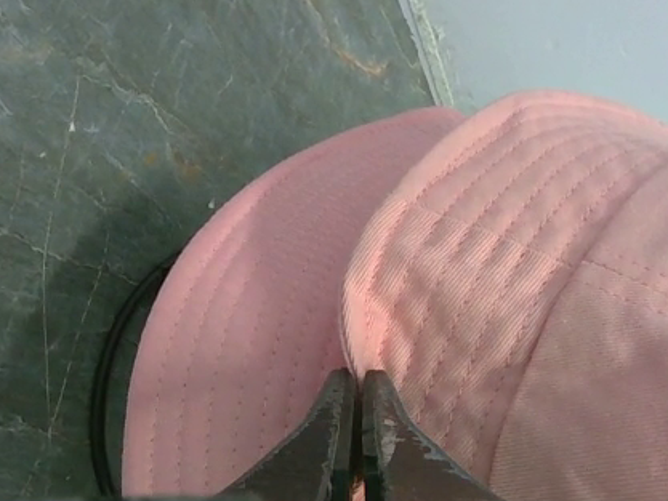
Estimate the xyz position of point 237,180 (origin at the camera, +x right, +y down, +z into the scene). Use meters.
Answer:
(-0.045, -0.033, 0.303)

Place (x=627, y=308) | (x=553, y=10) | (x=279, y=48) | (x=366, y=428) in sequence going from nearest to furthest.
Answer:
(x=366, y=428)
(x=627, y=308)
(x=279, y=48)
(x=553, y=10)

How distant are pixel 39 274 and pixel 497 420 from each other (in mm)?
158

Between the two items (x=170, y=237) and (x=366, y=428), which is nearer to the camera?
(x=366, y=428)

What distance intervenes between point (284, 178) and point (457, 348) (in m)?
0.07

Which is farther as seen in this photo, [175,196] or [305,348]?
[175,196]

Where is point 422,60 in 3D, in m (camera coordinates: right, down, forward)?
(0.070, -0.149, 0.502)

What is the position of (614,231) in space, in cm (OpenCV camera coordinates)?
(6.6, -0.5, 14.4)

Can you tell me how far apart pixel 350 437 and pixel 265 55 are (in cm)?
26.1

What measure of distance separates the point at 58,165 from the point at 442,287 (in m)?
0.15

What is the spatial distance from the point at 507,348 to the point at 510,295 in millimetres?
12

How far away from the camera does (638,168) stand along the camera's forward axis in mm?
159

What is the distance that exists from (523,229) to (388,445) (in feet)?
0.24

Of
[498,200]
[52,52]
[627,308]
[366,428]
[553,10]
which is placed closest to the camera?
[366,428]

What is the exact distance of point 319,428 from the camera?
0.342ft

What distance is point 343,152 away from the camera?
7.47 inches

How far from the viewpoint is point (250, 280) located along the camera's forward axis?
0.551 feet

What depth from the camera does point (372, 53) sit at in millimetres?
432

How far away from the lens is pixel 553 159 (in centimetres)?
16.4

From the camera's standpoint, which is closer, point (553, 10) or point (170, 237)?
point (170, 237)

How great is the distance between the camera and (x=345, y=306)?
14.2cm

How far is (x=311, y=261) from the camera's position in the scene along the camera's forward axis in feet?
0.55

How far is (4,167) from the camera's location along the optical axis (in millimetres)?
205
